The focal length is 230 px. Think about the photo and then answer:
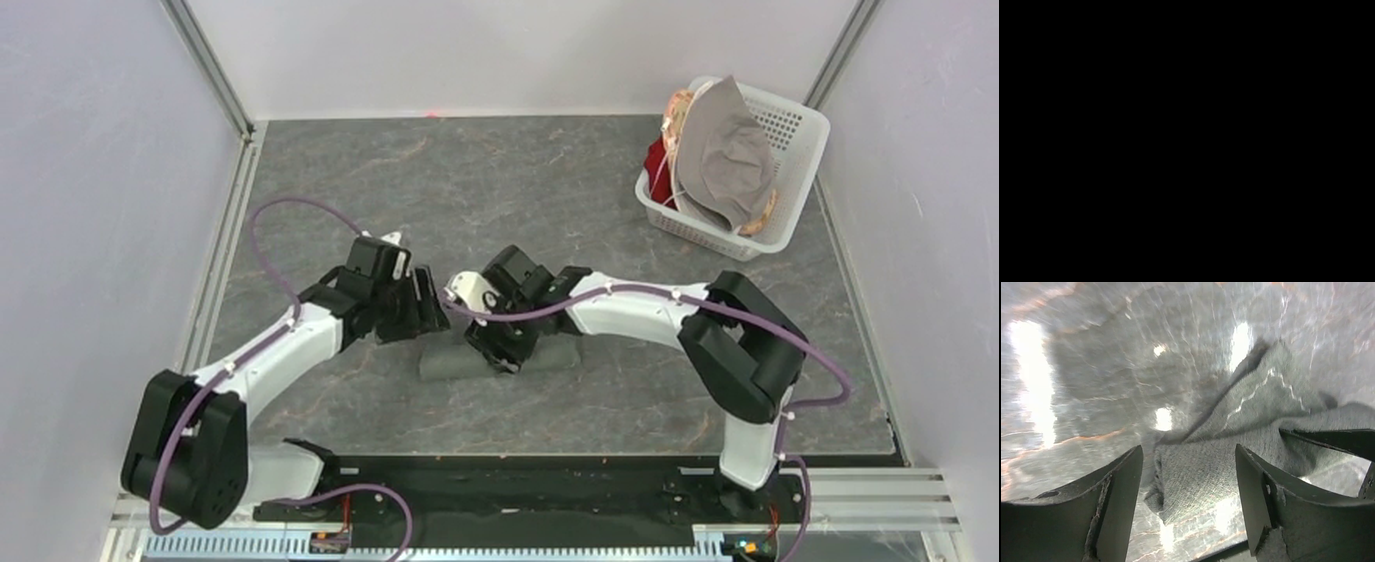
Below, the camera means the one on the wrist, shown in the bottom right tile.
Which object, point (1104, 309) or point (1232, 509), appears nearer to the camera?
point (1104, 309)

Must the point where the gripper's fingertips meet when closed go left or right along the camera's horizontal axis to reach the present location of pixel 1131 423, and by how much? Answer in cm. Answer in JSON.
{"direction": "left", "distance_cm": 4.4}

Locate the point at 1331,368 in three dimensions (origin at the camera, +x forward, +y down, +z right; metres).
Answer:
(0.243, -0.059, 0.150)

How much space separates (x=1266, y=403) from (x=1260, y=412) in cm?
1.1

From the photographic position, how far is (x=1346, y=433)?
6.32 inches

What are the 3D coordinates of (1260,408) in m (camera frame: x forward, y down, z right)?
(0.222, -0.014, 0.067)

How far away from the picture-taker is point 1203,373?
0.605ft

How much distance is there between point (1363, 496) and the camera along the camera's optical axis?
0.188 m

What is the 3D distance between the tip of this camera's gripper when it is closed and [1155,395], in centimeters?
5.4

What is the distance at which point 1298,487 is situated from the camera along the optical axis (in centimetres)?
8.1

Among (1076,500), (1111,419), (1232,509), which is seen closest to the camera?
(1076,500)

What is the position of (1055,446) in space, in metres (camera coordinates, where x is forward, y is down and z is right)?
(0.160, 0.016, -0.096)

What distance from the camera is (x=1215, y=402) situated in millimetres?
200

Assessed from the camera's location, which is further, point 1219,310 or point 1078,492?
point 1219,310

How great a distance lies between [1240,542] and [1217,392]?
8.45 inches

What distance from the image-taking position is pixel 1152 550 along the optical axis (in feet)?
0.787

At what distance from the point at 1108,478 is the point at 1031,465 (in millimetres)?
103

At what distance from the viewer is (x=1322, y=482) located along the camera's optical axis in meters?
0.327

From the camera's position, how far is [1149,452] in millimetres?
193

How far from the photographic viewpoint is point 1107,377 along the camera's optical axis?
0.514 ft

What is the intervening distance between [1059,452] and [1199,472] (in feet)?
0.344

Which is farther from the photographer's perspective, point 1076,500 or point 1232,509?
point 1232,509

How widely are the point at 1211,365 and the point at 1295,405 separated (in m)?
0.106

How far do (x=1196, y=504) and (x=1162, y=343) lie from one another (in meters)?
0.126

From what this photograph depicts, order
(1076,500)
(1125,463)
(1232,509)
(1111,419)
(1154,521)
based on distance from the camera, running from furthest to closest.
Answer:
1. (1232,509)
2. (1154,521)
3. (1111,419)
4. (1125,463)
5. (1076,500)

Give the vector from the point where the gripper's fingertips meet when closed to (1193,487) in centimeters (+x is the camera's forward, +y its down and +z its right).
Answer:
(3.0, 3.3, 0.3)

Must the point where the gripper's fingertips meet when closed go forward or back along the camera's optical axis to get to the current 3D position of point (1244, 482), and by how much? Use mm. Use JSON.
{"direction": "back", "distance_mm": 24}
